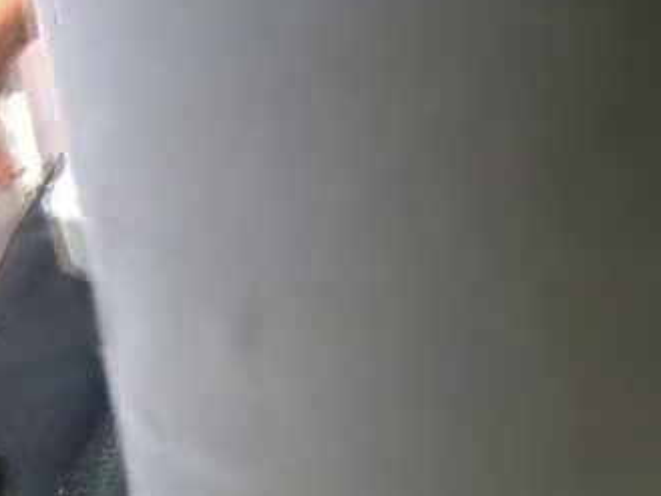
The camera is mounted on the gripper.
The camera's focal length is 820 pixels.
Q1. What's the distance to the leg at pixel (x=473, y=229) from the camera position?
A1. 4.9 centimeters

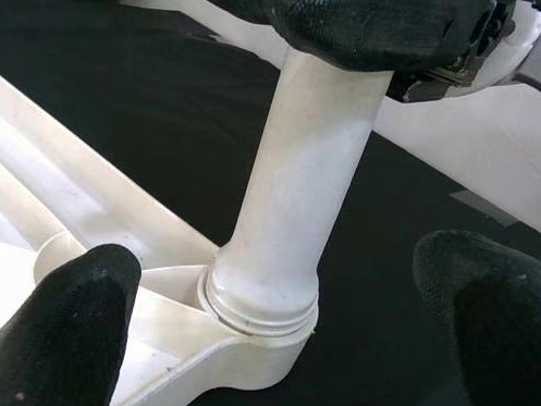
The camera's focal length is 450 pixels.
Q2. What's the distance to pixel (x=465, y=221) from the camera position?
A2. 45.6 centimeters

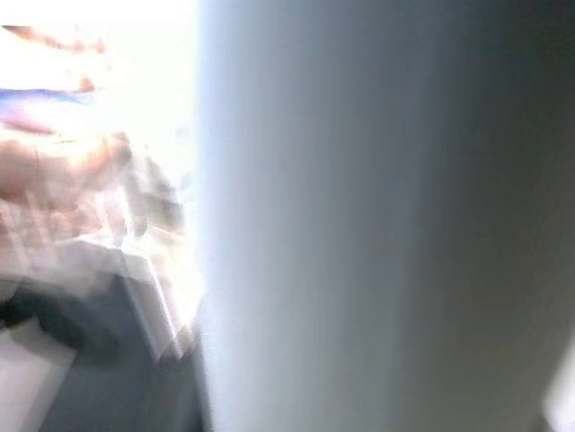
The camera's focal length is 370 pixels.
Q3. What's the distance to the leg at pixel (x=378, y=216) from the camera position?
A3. 5.3 centimeters

